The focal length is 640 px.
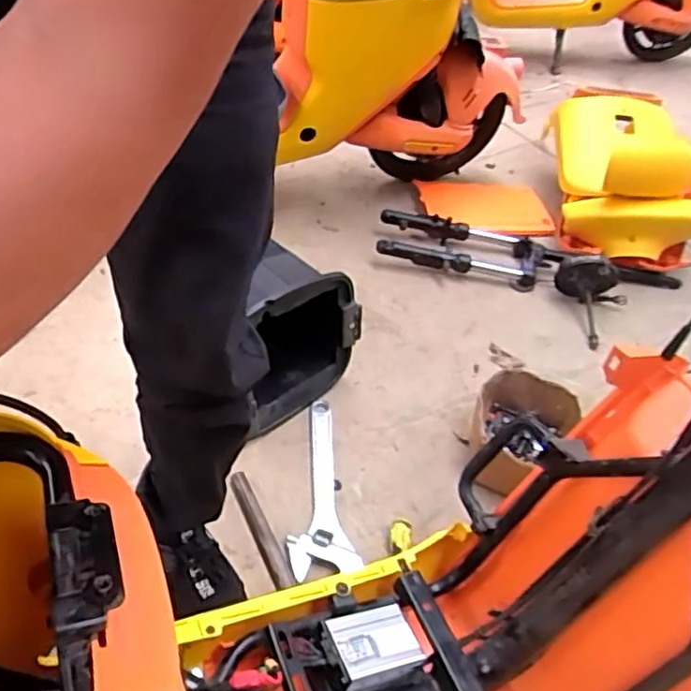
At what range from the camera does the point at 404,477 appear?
1.036 metres

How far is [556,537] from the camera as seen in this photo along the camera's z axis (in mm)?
736

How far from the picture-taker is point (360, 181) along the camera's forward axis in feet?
5.935

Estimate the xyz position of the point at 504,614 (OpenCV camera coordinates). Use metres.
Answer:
(0.177, 0.303, 0.751)

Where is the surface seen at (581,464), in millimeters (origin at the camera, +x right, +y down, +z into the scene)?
(245, 123, 693)

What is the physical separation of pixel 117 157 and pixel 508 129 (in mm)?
2012

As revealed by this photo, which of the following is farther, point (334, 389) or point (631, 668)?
point (334, 389)

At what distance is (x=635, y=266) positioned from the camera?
1.496 metres

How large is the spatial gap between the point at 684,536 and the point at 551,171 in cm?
137.1

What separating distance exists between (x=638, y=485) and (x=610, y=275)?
0.839 metres

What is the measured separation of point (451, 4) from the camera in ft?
4.448

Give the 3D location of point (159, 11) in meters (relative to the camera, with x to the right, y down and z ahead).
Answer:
(-0.058, -0.105, 0.190)

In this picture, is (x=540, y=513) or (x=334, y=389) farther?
(x=334, y=389)

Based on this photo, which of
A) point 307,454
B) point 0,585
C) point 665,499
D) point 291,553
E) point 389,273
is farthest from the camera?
point 389,273

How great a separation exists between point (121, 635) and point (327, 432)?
770 mm

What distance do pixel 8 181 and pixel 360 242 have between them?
4.537ft

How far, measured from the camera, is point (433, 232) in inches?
61.05

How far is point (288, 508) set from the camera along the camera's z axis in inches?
38.05

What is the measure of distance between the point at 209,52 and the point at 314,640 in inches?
25.00

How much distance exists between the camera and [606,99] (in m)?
1.791

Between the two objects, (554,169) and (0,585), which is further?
(554,169)

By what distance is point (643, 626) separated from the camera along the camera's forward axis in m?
0.650

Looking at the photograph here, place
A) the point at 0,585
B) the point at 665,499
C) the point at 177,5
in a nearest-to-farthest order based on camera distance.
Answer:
1. the point at 177,5
2. the point at 0,585
3. the point at 665,499
